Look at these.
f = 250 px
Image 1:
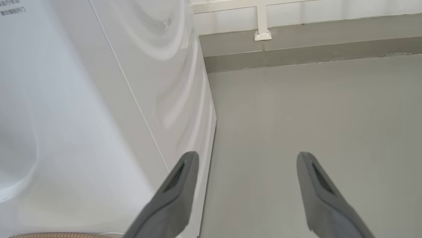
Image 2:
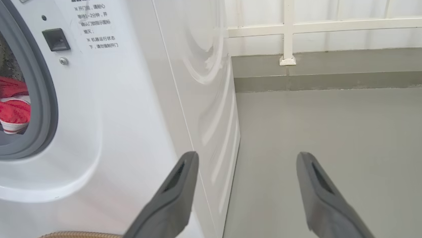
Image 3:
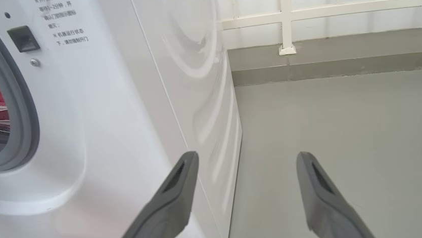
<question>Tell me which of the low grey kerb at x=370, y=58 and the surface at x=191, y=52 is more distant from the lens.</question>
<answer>the low grey kerb at x=370, y=58</answer>
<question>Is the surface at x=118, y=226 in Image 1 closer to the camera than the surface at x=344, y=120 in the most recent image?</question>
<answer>yep</answer>
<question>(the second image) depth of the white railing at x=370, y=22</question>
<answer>90 cm</answer>
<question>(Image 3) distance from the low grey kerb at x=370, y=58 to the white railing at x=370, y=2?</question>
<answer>21 cm</answer>
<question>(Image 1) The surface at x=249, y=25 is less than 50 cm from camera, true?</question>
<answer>nope</answer>
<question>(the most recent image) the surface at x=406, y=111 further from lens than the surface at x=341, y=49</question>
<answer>nope</answer>
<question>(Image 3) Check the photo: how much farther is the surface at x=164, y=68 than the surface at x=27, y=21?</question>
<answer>6 cm</answer>
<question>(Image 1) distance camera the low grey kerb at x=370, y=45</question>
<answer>86 cm</answer>
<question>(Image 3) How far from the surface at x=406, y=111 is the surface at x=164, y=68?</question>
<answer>75 cm</answer>
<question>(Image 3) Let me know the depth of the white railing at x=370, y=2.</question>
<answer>85 cm</answer>
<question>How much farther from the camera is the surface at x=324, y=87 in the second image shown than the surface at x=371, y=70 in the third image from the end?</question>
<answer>15 cm</answer>
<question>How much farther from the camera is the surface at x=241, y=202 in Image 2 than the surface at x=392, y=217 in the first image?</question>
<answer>17 cm</answer>
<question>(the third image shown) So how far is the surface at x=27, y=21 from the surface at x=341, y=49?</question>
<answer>102 cm</answer>
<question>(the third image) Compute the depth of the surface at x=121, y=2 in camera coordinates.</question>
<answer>22 cm</answer>
